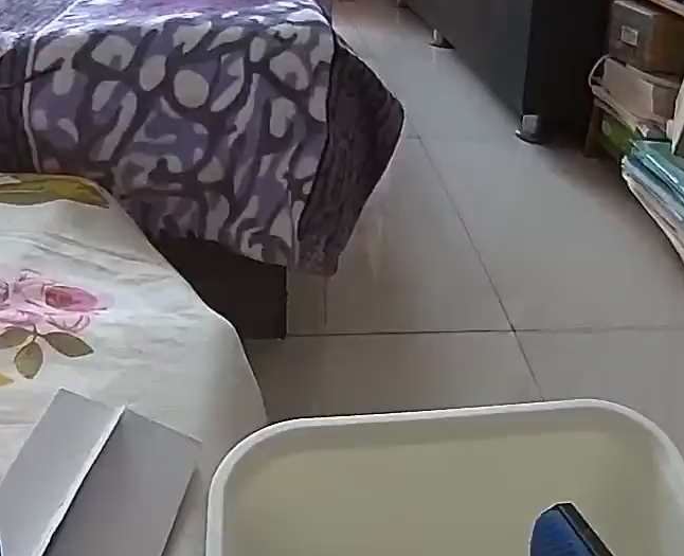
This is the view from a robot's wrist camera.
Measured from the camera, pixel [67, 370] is 31.6 cm away.
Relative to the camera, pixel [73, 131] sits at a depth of 54.5 cm.
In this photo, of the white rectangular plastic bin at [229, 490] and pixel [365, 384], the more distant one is pixel [365, 384].
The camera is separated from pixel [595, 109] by 118.4 cm.
